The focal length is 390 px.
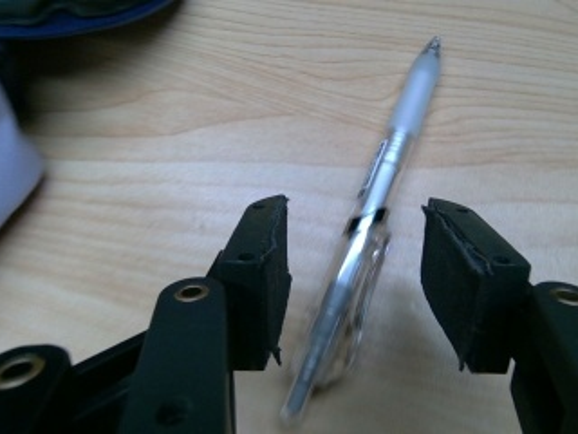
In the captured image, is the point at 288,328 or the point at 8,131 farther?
the point at 8,131

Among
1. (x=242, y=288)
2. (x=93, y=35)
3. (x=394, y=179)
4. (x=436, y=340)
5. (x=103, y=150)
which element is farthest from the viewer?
(x=93, y=35)

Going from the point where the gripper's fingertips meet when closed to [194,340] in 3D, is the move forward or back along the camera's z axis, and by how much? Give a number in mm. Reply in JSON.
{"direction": "back", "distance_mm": 54}

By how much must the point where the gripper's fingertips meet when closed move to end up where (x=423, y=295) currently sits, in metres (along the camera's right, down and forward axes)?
(0.022, 0.017, 0.005)

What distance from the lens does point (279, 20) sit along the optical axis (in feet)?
0.583

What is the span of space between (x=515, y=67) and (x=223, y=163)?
0.124m

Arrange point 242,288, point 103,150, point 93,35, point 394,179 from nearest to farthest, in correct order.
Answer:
point 242,288, point 394,179, point 103,150, point 93,35

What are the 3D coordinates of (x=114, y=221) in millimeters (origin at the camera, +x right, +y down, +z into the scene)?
(-59, 2, 140)

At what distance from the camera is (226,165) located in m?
0.145

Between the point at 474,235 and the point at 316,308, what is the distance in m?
0.055

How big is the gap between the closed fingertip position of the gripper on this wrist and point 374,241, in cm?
1.4

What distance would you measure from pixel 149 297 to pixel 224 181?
4.6 centimetres

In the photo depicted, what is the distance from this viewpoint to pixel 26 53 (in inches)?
7.24

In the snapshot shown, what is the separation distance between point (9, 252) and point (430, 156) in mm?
148

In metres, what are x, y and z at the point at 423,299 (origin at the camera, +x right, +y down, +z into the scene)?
(0.041, 0.025, 0.115)

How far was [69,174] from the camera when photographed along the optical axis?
0.151 metres

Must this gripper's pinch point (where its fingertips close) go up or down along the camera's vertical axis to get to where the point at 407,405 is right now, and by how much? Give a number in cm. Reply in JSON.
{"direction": "down", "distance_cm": 4.5}

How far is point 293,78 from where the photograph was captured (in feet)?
0.529

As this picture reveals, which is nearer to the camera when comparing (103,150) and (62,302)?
(62,302)

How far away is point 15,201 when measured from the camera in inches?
5.44

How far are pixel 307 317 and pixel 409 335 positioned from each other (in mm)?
30

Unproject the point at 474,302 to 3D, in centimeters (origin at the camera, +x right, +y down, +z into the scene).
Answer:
(3.5, 1.6, 7.0)

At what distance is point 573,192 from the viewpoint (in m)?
0.125

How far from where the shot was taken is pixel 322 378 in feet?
0.356

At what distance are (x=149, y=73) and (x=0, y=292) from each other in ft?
0.322

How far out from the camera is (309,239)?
0.421ft
